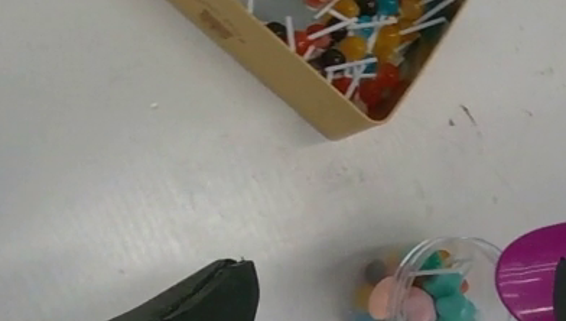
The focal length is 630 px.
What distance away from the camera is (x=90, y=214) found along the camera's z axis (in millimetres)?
322

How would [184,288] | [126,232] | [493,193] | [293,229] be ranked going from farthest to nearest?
[493,193], [293,229], [126,232], [184,288]

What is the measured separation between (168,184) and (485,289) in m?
0.211

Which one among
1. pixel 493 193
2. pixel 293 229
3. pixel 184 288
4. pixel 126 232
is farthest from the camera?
pixel 493 193

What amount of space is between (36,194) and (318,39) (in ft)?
0.541

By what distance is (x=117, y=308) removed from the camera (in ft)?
1.047

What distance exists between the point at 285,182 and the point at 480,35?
182 millimetres

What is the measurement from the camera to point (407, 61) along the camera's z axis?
0.380m

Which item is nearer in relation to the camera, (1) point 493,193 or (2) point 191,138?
(2) point 191,138

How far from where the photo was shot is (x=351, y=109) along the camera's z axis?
32.5 centimetres

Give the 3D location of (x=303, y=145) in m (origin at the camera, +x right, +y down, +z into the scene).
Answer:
(0.013, -0.008, 0.367)

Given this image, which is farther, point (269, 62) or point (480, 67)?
point (480, 67)

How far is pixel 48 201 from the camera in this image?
0.317 meters

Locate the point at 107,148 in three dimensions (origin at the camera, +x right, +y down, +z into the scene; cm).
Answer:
(-8.4, -0.5, 33.0)

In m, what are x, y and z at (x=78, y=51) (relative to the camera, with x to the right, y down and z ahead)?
(-0.097, -0.052, 0.333)

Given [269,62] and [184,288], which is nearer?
[184,288]

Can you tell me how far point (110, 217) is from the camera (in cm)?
32.5

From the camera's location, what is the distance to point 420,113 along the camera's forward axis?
1.311ft

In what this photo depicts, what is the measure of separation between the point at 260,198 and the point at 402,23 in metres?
0.140

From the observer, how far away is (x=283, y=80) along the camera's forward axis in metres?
0.346

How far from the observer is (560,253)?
221mm

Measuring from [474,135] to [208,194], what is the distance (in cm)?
18.4

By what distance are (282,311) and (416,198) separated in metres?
0.111
